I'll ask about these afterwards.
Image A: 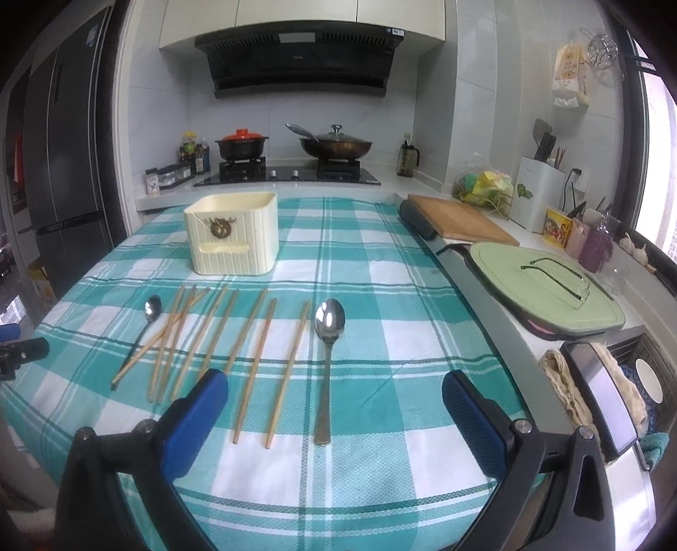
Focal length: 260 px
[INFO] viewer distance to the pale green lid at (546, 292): 315 mm
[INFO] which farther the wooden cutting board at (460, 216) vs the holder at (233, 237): the wooden cutting board
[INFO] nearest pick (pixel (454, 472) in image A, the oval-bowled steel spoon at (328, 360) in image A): pixel (454, 472) in image A
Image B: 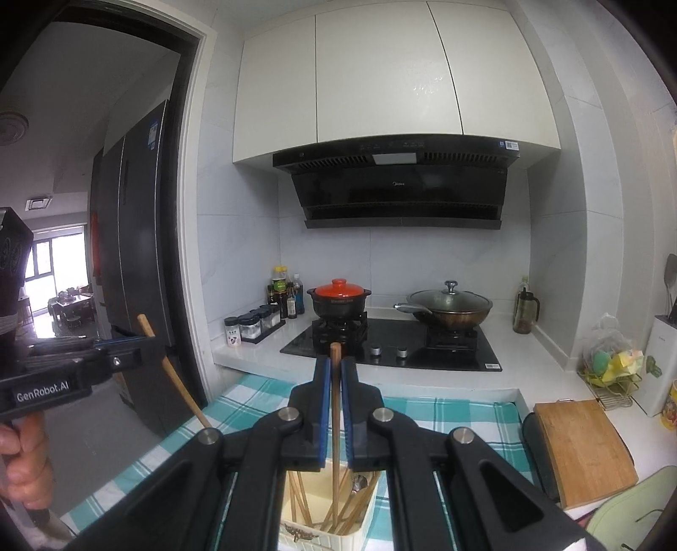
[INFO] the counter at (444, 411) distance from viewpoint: 583 mm
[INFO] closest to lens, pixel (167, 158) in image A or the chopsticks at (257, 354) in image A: the chopsticks at (257, 354) in image A
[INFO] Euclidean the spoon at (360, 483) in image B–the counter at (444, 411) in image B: 379 mm
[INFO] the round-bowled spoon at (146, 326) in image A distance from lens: 317 mm
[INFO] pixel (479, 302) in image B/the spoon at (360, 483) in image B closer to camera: the spoon at (360, 483) in image B
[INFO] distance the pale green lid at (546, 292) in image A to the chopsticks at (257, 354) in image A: 437 mm
